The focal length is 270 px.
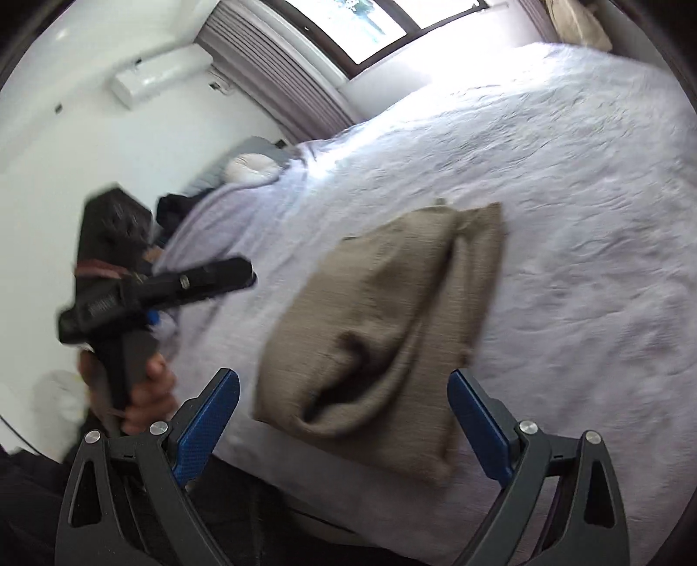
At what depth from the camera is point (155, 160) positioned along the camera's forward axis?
1292 millimetres

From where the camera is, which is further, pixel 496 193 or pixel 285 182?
pixel 285 182

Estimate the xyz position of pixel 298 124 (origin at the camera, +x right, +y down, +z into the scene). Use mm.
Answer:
(-372, -1538, 2020)

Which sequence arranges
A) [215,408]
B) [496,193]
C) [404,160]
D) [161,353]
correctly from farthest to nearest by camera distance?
1. [161,353]
2. [404,160]
3. [496,193]
4. [215,408]

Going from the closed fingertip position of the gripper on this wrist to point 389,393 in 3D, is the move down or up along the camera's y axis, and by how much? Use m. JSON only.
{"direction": "down", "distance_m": 0.028}

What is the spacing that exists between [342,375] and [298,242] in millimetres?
531

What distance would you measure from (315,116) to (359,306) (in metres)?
2.225

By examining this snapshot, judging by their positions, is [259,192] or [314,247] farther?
[259,192]

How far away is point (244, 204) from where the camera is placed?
42.96 inches

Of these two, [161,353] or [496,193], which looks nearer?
[496,193]

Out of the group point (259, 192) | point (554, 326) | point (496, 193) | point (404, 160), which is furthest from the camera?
point (259, 192)

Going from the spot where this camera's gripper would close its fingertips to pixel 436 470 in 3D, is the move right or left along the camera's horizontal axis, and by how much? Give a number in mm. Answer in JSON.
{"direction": "right", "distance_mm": 57}

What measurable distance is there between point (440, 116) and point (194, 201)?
3.636 ft

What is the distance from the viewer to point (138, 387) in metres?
0.156

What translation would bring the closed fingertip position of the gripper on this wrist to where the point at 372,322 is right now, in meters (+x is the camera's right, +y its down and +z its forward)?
(0.023, -0.018, 0.070)

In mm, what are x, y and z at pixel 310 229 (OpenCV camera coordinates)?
(-74, -172, 669)

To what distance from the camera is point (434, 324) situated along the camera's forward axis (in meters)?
0.180

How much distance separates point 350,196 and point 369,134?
702 mm

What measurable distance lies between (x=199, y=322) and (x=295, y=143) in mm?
2055

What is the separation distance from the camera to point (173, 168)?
54.23 inches

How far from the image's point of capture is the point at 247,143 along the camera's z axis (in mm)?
1657

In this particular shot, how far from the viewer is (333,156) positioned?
1.261m

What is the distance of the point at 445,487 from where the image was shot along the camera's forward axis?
125 mm

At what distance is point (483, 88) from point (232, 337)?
954 millimetres

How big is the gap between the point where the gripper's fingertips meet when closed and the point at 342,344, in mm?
63

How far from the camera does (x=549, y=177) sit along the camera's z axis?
0.203 metres

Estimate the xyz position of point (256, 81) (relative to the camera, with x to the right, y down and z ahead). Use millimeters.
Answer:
(-716, -1850, 1670)
